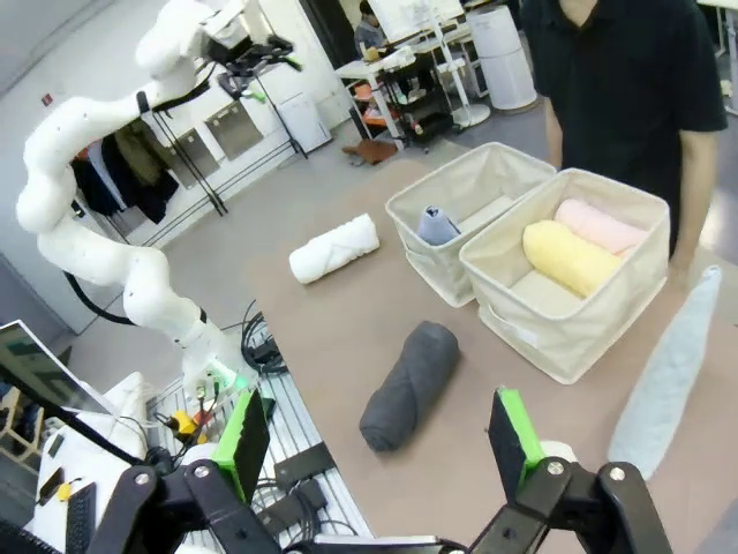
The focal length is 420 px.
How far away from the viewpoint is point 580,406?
513 mm

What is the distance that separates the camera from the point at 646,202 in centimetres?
53.7

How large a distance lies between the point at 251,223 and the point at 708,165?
11.110ft

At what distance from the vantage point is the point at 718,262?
4.670 feet

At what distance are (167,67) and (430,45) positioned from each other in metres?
2.877

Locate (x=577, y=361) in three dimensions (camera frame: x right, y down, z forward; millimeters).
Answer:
(282, 102, 518)

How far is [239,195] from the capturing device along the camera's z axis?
4147mm

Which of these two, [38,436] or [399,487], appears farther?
[38,436]

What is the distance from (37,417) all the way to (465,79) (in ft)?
14.179

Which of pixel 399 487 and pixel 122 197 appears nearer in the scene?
pixel 399 487

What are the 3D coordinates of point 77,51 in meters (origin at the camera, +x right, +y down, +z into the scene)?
(-2.714, -2.185, 2.765)

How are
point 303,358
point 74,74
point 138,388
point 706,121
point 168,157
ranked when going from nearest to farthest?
point 706,121 < point 303,358 < point 138,388 < point 74,74 < point 168,157

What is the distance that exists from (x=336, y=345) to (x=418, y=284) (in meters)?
0.200

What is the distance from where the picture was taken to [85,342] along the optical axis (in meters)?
3.384

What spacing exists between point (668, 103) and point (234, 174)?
165.49 inches

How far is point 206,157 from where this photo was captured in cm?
393.2

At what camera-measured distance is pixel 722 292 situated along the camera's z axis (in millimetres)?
1333

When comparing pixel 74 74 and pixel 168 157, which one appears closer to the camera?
pixel 74 74

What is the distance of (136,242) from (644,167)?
437.0 cm

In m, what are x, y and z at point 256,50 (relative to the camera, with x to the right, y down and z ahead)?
(-0.200, -0.416, 0.640)

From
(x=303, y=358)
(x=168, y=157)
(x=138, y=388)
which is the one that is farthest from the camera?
(x=168, y=157)

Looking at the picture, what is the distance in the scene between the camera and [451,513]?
48.8 cm

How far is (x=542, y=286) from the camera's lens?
26.86 inches
